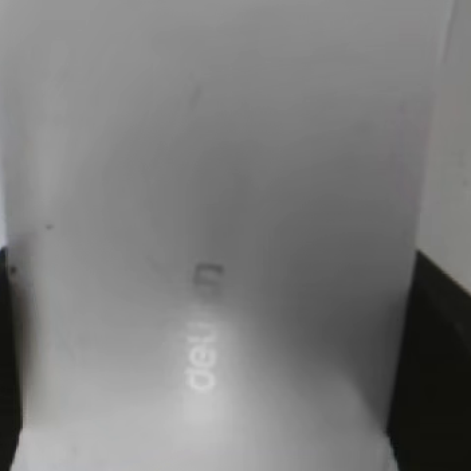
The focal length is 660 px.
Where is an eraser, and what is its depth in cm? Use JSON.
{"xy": [219, 116], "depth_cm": 9.0}
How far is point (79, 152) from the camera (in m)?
0.093
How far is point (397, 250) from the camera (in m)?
0.096
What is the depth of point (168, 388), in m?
0.105
